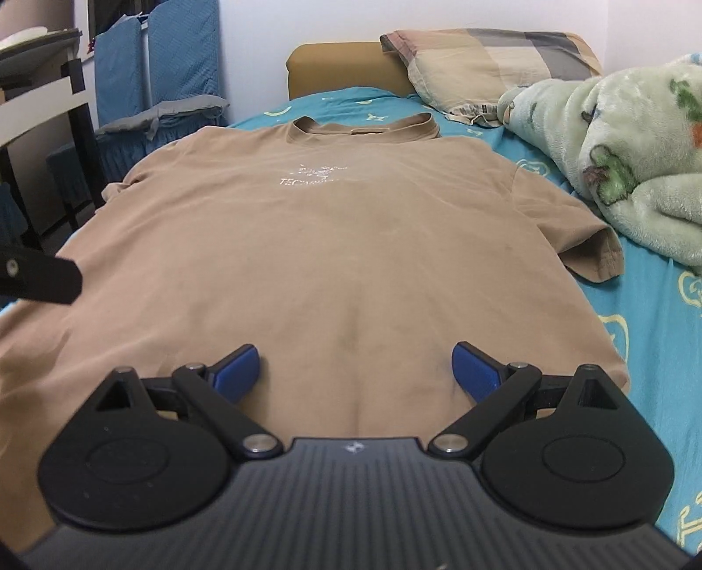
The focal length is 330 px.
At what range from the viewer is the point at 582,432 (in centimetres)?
5.0

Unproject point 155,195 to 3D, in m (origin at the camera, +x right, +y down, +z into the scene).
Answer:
(-0.224, -0.085, 0.307)

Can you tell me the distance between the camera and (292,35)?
92.3 centimetres

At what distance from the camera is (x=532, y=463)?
46mm

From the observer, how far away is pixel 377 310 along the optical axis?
0.592 feet

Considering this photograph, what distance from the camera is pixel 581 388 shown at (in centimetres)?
6.7

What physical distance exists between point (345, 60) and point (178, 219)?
2.772ft

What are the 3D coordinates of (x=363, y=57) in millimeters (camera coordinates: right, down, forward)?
(22, -648, 835)

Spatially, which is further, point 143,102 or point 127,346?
point 143,102

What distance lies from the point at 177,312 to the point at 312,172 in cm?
21.6

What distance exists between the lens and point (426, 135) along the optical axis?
0.45 meters

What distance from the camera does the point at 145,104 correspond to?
1110 mm

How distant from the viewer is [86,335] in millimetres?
159

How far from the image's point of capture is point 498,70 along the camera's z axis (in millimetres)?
655

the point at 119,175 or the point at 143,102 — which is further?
the point at 143,102

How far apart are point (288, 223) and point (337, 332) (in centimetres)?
12.1

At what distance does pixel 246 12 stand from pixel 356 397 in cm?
133.8

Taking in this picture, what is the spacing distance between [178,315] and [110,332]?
0.05 meters

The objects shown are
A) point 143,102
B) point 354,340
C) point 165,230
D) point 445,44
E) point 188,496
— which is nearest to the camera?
point 188,496

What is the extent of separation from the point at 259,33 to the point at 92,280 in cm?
116.8

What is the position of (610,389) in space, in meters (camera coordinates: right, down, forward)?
(0.070, 0.032, 0.065)

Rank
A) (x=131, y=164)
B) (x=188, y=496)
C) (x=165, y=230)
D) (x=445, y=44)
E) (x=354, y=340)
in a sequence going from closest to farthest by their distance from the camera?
(x=188, y=496) < (x=354, y=340) < (x=165, y=230) < (x=445, y=44) < (x=131, y=164)

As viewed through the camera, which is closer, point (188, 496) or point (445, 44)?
point (188, 496)
